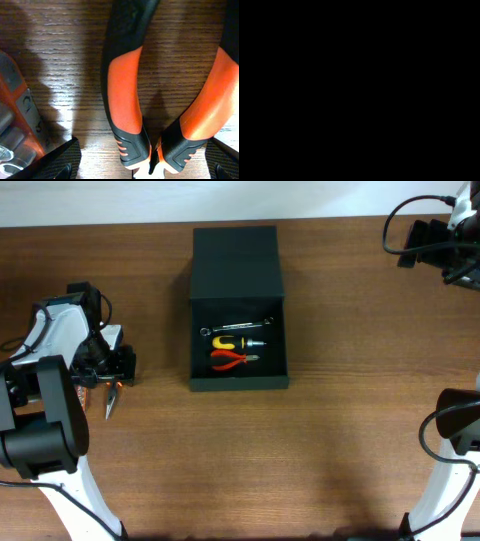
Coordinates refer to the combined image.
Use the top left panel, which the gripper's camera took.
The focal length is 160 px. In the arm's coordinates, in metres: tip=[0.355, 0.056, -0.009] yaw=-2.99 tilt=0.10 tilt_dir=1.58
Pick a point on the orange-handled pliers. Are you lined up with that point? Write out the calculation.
Orange-handled pliers: pixel (126, 99)
Where the gripper would land: (142, 146)
Gap right in the image: about -0.005 m
Gap up in the image: about 0.045 m
Image right, in the arm's axes = (cos(yaw), sin(yaw)) = (cos(-2.99), sin(-2.99)) = (-0.989, -0.151)
Image up, in the arm's axes = (-sin(yaw), cos(yaw)) = (0.151, -0.989)
Move = gap right * image right + gap up * image up = -0.005 * (-0.989, -0.151) + 0.045 * (0.151, -0.989) = (0.012, -0.044) m
New position = tip + move = (0.355, 0.056) + (0.012, -0.044) = (0.367, 0.012) m
Length of the move = sqrt(0.012^2 + (-0.044)^2) = 0.046 m
Lined up (within 0.02 m)? 0.046 >= 0.02, so no
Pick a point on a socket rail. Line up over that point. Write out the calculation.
Socket rail: pixel (4, 124)
Where the gripper would land: (142, 146)
Gap right in the image: about -0.056 m
Gap up in the image: about 0.032 m
Image right, in the arm's axes = (cos(yaw), sin(yaw)) = (cos(-2.99), sin(-2.99)) = (-0.989, -0.151)
Image up, in the arm's axes = (-sin(yaw), cos(yaw)) = (0.151, -0.989)
Move = gap right * image right + gap up * image up = -0.056 * (-0.989, -0.151) + 0.032 * (0.151, -0.989) = (0.060, -0.023) m
New position = tip + move = (0.355, 0.056) + (0.060, -0.023) = (0.415, 0.033) m
Length of the move = sqrt(0.060^2 + (-0.023)^2) = 0.064 m
Lined up before the move (within 0.02 m)? 0.064 >= 0.02, so no
